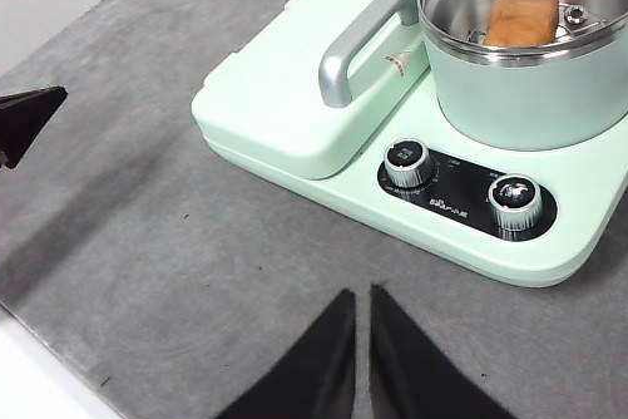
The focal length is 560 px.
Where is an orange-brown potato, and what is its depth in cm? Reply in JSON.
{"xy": [523, 16], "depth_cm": 37.6}
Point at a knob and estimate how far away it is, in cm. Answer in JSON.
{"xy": [515, 197], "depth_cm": 36.3}
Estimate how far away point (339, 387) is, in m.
0.092
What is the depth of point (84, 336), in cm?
47.1
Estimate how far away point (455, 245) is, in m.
0.376
